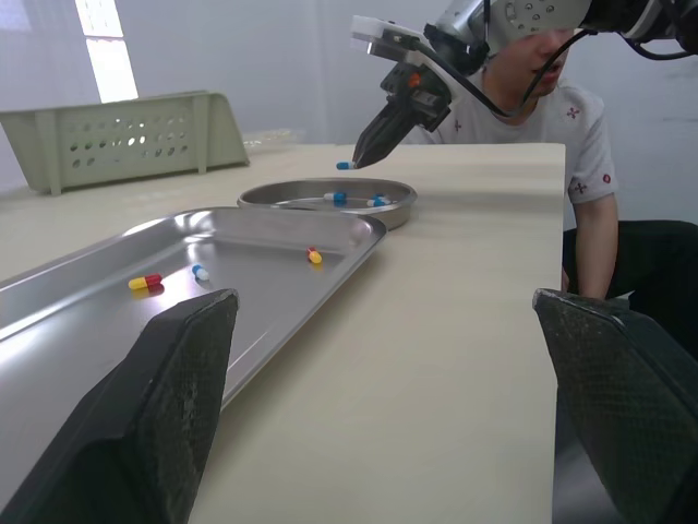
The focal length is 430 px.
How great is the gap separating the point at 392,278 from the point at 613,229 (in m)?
0.798

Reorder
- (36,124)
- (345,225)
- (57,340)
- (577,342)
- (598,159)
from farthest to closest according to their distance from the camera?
(598,159) > (36,124) > (345,225) > (57,340) > (577,342)

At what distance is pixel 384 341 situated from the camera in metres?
0.227

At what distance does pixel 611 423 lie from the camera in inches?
2.90

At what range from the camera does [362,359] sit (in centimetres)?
21.3

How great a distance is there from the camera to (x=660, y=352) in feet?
0.216

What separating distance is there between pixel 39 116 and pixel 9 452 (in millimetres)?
550

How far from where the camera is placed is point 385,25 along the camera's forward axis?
348mm

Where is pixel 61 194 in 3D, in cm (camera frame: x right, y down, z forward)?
(-42.2, -9.8, 60.4)

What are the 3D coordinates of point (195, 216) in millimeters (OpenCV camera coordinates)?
(-143, -41, 383)

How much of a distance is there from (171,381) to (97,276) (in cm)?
30.0

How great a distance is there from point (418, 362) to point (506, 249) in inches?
6.25

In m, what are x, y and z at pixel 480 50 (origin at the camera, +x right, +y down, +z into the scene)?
(0.110, -0.187, 0.374)

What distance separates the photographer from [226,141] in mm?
663

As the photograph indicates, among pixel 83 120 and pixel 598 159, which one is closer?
pixel 83 120

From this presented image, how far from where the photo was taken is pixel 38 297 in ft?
0.920

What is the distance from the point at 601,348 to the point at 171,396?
0.073 metres

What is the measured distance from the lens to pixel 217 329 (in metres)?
0.087

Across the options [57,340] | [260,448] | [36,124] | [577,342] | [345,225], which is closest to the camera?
[577,342]

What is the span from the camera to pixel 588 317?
8.0cm

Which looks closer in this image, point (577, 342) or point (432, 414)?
point (577, 342)

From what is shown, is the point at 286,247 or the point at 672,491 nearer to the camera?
the point at 672,491

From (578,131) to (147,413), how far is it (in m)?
1.028
